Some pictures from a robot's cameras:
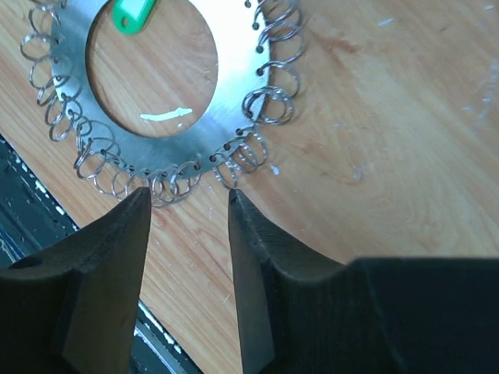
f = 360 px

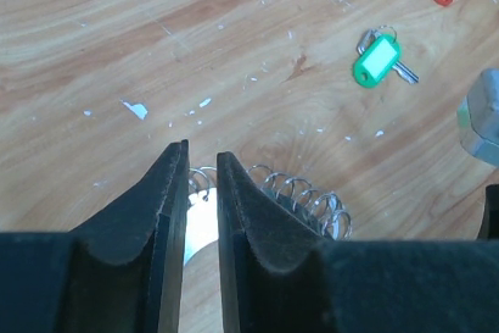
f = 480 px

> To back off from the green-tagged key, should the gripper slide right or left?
Left
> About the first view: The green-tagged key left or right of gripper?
Left
